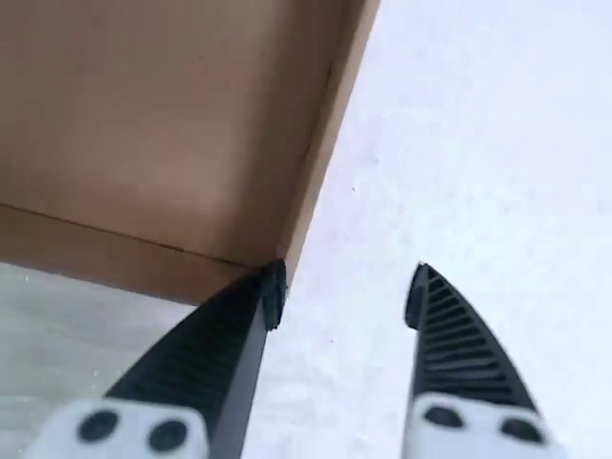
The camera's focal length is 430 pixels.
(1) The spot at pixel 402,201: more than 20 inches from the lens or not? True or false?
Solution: false
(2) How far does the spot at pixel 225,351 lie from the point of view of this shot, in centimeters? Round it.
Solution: I'd estimate 10 centimeters.
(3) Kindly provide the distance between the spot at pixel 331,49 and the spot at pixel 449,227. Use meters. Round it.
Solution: ~0.10 meters
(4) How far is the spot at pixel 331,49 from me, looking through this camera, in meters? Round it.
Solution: Close to 0.18 meters.
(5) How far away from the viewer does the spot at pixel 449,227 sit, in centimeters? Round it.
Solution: 20 centimeters or so.
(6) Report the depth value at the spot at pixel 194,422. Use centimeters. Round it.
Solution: 8 centimeters or so.
